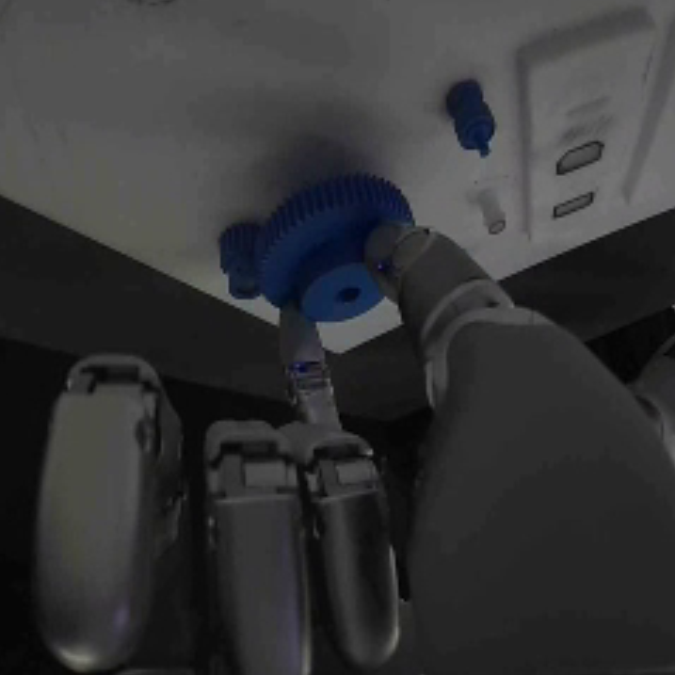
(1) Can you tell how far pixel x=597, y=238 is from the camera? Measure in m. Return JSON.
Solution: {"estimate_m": 0.236}
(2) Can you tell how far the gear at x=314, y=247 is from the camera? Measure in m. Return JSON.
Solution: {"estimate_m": 0.140}
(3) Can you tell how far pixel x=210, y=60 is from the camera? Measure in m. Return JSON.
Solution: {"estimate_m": 0.092}
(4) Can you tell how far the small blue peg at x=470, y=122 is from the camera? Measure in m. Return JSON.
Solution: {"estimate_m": 0.114}
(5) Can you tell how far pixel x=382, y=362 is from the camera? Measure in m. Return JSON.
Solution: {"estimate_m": 0.364}
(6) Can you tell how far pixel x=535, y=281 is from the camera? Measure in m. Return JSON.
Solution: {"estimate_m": 0.280}
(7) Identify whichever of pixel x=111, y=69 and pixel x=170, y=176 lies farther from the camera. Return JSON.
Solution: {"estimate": "pixel x=170, y=176"}
